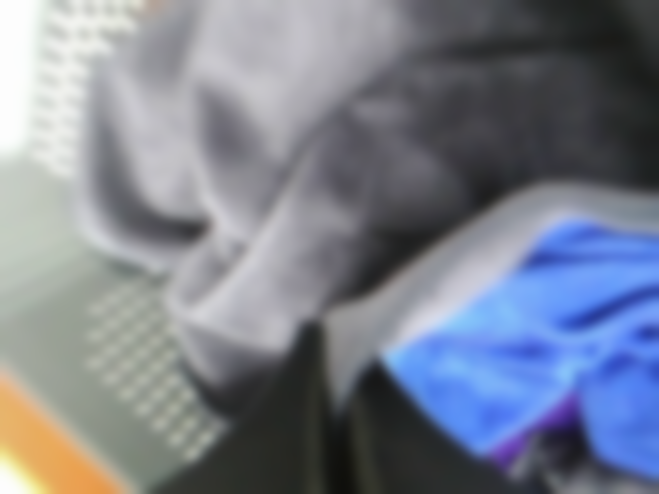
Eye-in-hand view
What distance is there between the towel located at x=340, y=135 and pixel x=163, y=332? It comes to 6.1 in.
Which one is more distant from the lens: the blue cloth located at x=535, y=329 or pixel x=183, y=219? Pixel x=183, y=219, I'd say.
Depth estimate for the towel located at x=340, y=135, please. It's roughly 7.4 in from the lens.
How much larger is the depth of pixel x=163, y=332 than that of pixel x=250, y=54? Depth difference is 3.7 in.
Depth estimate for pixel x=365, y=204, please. Roughly 7.8 in from the viewpoint.
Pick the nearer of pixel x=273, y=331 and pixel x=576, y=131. Pixel x=576, y=131 is closer to the camera.
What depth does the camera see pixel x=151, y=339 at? Depth: 10.5 in.
